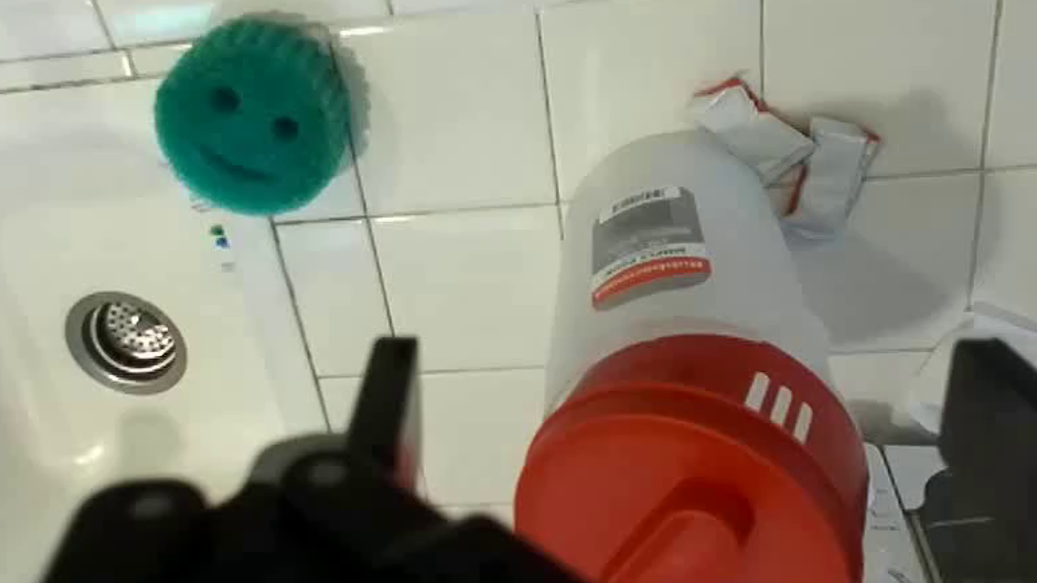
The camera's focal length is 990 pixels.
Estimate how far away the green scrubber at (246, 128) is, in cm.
51.7
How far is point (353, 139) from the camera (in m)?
0.542
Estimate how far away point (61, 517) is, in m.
0.935
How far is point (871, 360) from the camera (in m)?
0.581
